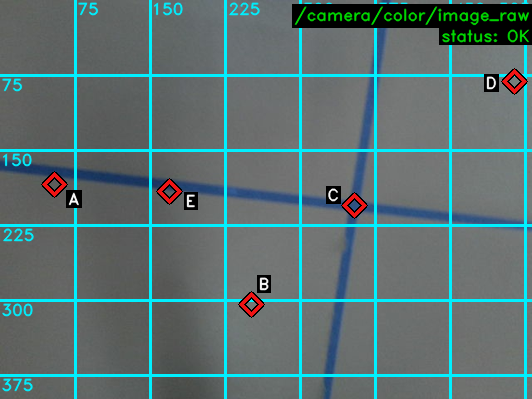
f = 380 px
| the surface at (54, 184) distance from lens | 34.6 centimeters |
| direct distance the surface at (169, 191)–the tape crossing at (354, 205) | 17.8 centimeters |
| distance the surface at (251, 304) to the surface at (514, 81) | 34.3 centimeters |
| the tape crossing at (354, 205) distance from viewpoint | 37.6 centimeters |
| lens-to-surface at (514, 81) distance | 38.6 centimeters |
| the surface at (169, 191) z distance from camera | 35.7 centimeters |
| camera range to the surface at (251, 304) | 37.0 centimeters |
